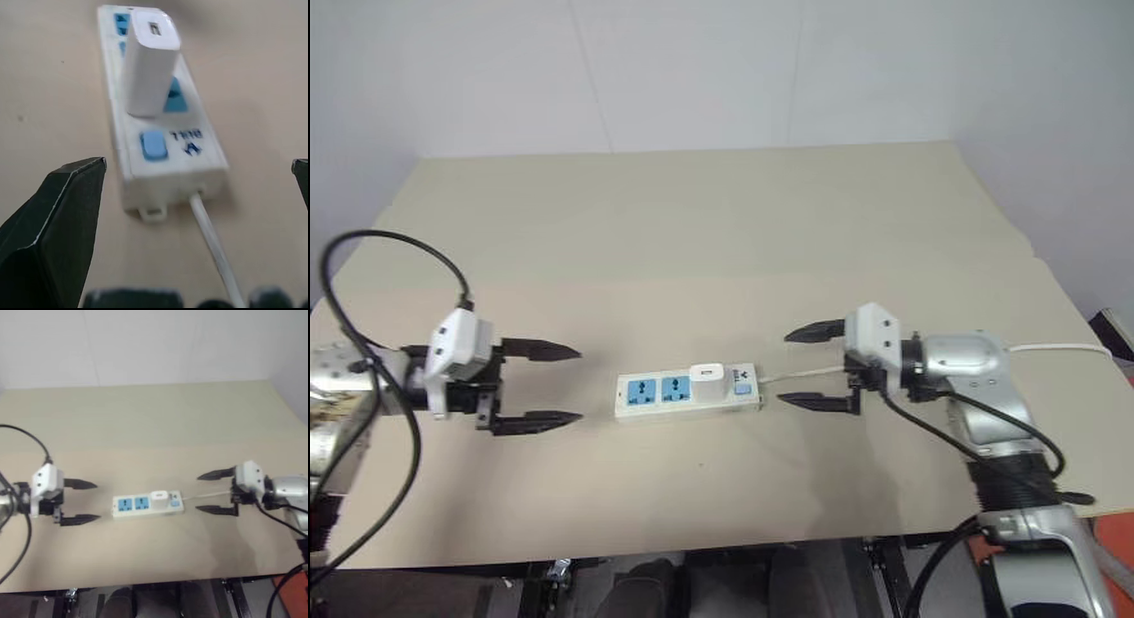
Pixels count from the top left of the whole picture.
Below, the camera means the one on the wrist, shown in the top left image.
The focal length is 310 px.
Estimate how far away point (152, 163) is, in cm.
16.3
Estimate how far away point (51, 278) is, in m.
0.061
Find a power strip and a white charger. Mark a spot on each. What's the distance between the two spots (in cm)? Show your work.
Power strip: at (165, 152), depth ≈ 16.6 cm
White charger: at (150, 63), depth ≈ 16.0 cm
Gap in the image plane ≈ 4.8 cm
Depth gap = 16.6 - 16.0 = 0.6 cm
Straight-line distance = √(gap in the image plane² + depth gap²) = √(4.8² + 0.6²) = 4.8 cm
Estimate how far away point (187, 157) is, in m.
0.170
